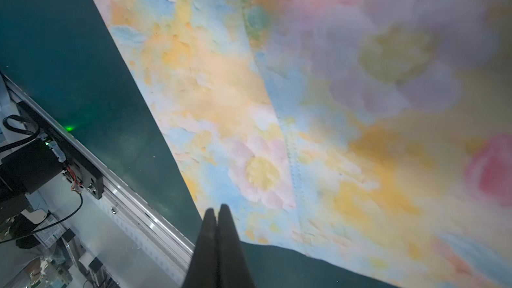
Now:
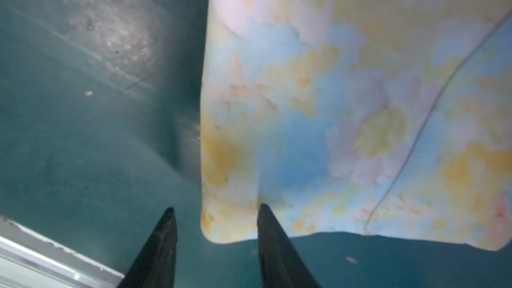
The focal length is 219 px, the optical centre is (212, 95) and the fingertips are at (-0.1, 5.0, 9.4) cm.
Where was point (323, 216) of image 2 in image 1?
[266, 231]
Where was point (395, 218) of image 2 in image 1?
[326, 246]
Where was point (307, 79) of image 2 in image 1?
[204, 147]
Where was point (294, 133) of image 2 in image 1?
[213, 174]
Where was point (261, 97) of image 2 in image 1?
[190, 157]
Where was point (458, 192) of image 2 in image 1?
[367, 229]
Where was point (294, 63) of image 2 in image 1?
[193, 141]
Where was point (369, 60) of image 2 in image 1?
[227, 133]
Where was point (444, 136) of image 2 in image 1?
[310, 175]
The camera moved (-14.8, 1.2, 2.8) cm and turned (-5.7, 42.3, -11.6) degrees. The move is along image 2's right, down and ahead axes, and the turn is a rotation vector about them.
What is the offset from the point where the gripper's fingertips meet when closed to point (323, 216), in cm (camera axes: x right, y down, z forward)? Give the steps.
Match in image 1: (266, 231)
Lens distortion: small
With the camera's turn undone = (266, 231) rotated by (5.7, -42.3, 11.6) degrees = (65, 210)
Parallax in x = 65 − 323 = -258 px
Pixels from centre = 65 − 212 = -147 px
Depth = (focal length × move right − pixels from centre × move ahead) ÷ parallax = (219 × (-14.8) − (-147) × 2.8) ÷ (-258) = (-3241.2 − (-411.6)) ÷ (-258) = -2829.6 ÷ (-258) = 11.0 cm
Right of the camera ≈ 5.6 cm
Down from the camera ≈ 5.7 cm
Offset = (right, down, depth) − fingertips = (5.6, 5.7, 11.0) − (-0.1, 5.0, 9.4) = (5.7, 0.7, 1.6) cm
Would closing now pinch that exact spot? no
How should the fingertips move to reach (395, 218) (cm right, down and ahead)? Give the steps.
Match in image 1: (326, 246)
Lens distortion: small
With the camera's turn undone = (326, 246) rotated by (5.7, -42.3, 11.6) degrees = (126, 212)
Parallax in x = 126 − 395 = -269 px
Pixels from centre = 126 − 212 = -86 px
Depth = (focal length × move right − pixels from centre × move ahead) ÷ parallax = (219 × (-14.8) − (-86) × 2.8) ÷ (-269) = (-3241.2 − (-240.8)) ÷ (-269) = -3000.4 ÷ (-269) = 11.2 cm
Right of the camera ≈ 9.4 cm
Down from the camera ≈ 5.9 cm
Offset = (right, down, depth) − fingertips = (9.4, 5.9, 11.2) − (-0.1, 5.0, 9.4) = (9.5, 0.9, 1.8) cm
Would closing now pinch that exact spot? no
